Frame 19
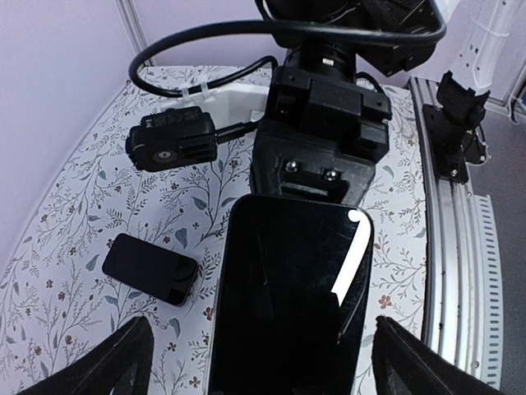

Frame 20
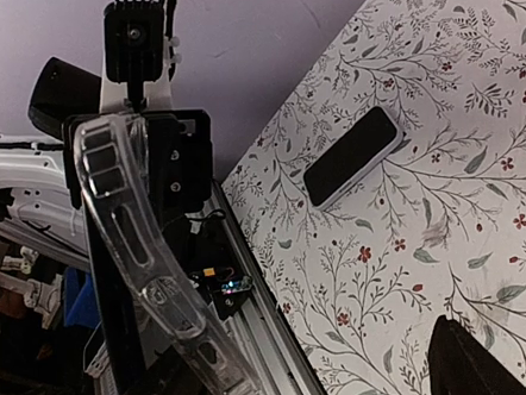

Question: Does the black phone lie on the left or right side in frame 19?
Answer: left

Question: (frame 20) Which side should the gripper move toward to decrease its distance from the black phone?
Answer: right

